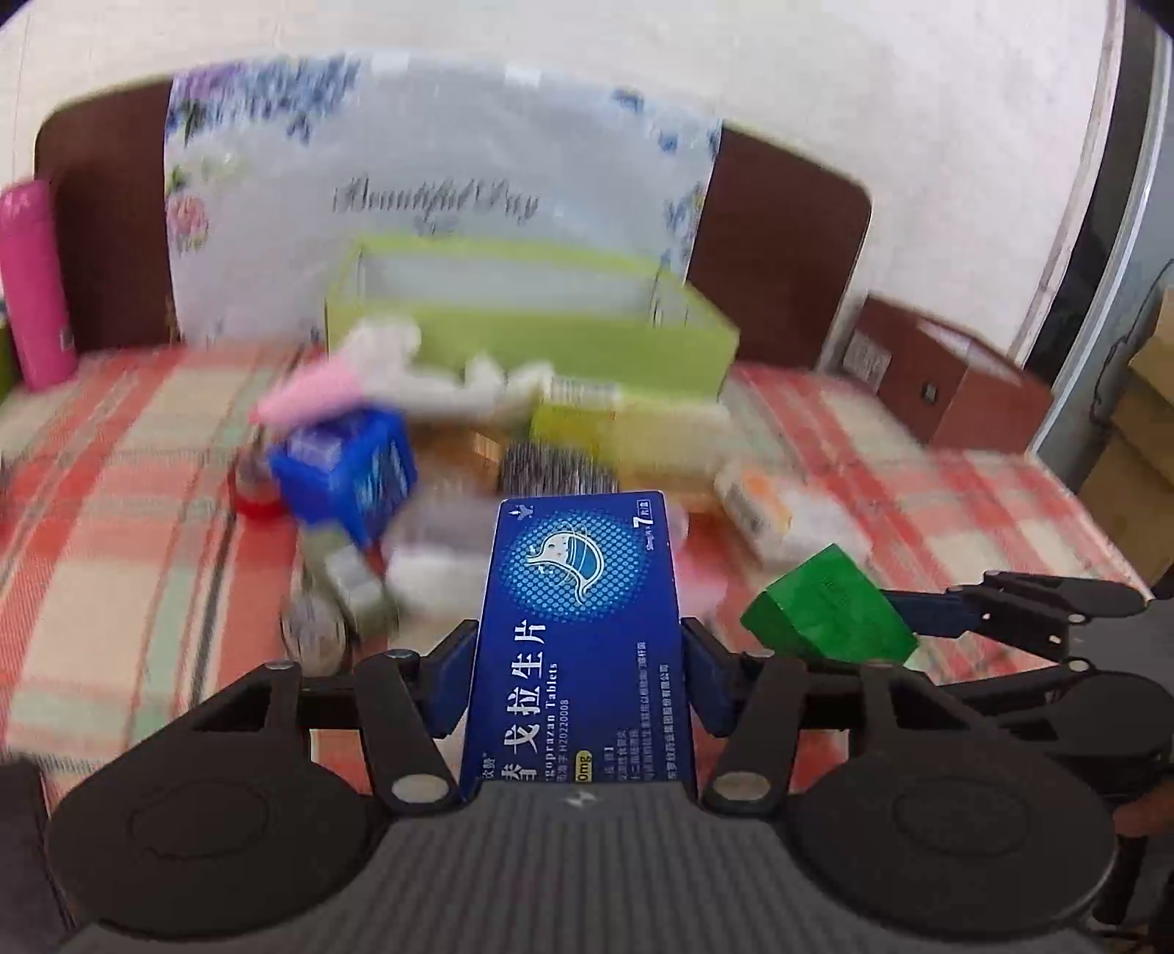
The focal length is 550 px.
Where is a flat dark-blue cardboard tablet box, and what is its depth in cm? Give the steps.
Location: (580, 632)
Edges: (476, 648), (681, 639)
Size in the image = sqrt((681 - 476)**2 + (648 - 639)**2) = 205 px
Actual size ~ 4.9 cm
Distance = focal length * actual size / size in the image = 550 * 4.9 / 205 = 13.1 cm
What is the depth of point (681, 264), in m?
0.48
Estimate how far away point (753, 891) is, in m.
0.04
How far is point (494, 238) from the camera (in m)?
0.42
